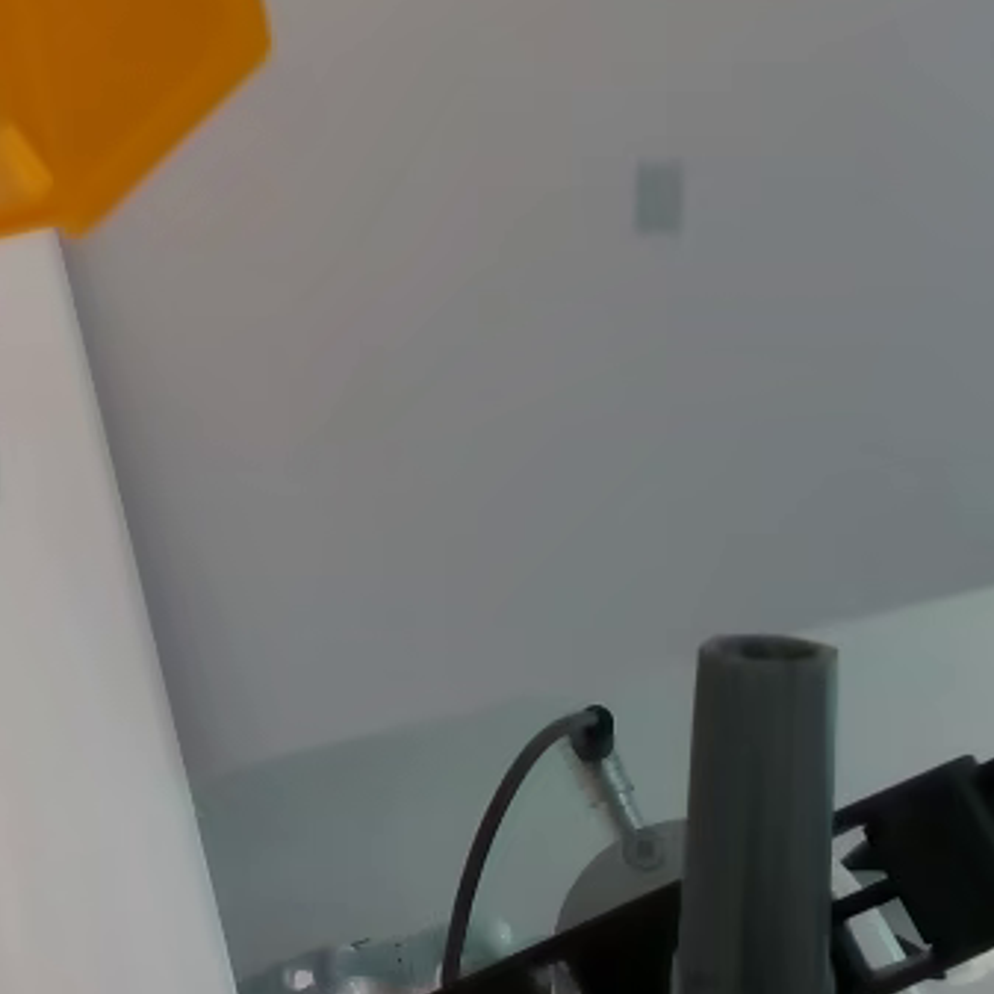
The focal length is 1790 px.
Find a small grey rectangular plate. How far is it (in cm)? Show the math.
Position in the image: (659, 196)
Opposite edges: (660, 160), (660, 234)
Apparent span = 234 - 160 = 74 px
Actual span ≈ 3.2 cm
Depth = focal length · actual span / apparent span = 1790 · 3.2 / 74 = 77.4 cm
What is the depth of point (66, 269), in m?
0.804
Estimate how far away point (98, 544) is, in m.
0.718
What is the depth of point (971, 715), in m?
2.109
